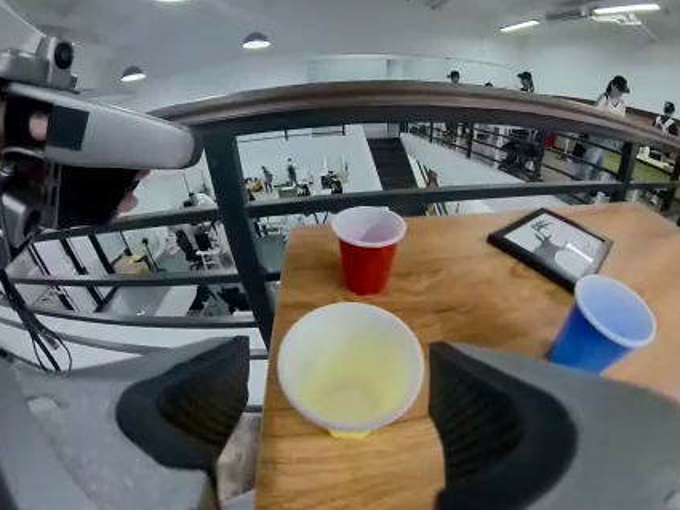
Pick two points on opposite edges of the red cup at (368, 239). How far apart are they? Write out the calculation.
True span ≈ 9.6 cm
Endpoints: (368, 207), (368, 293)
Span in the image = 293 - 207 = 86 px
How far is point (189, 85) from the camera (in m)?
4.531
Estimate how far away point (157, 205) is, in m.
4.559
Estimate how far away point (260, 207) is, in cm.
51.6
